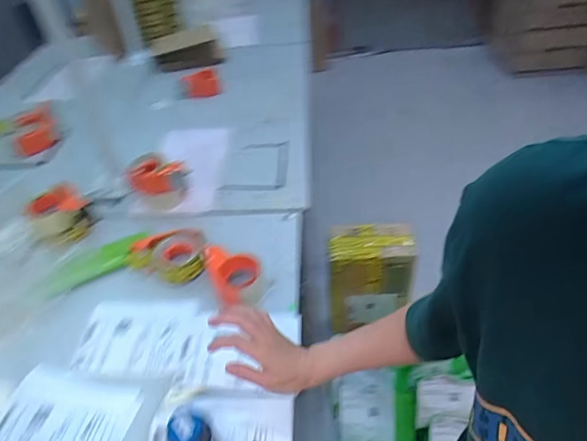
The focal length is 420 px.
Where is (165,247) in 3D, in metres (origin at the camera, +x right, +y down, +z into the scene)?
(-0.261, 0.054, 0.855)

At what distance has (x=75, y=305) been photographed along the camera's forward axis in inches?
32.69

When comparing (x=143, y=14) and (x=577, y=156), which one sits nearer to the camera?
(x=577, y=156)

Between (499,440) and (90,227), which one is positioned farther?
(90,227)

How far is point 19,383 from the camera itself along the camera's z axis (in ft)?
2.309

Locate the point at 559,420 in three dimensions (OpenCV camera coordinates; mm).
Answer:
(140, 105, 230)

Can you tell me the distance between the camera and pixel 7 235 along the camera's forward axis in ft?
3.142

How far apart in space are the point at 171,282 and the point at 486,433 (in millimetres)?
684

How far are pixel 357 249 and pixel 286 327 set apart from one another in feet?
1.755

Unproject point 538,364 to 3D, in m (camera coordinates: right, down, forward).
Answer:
(0.131, 0.077, 0.233)

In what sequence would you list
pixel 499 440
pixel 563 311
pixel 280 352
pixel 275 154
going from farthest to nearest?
1. pixel 275 154
2. pixel 280 352
3. pixel 499 440
4. pixel 563 311

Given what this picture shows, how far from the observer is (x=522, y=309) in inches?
9.10

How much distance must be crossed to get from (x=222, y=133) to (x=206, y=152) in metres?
0.121

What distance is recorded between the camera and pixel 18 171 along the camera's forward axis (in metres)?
1.190

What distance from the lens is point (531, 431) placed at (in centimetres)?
24.4

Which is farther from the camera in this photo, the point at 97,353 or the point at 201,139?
the point at 201,139

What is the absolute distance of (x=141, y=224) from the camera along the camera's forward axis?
99.1 centimetres

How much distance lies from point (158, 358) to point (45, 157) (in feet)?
2.510

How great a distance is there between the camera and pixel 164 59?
175.0 centimetres

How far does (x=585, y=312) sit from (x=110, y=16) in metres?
1.792

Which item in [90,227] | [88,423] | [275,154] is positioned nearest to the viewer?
[88,423]

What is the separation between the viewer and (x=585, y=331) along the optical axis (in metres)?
0.209

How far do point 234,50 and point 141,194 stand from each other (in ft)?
3.382
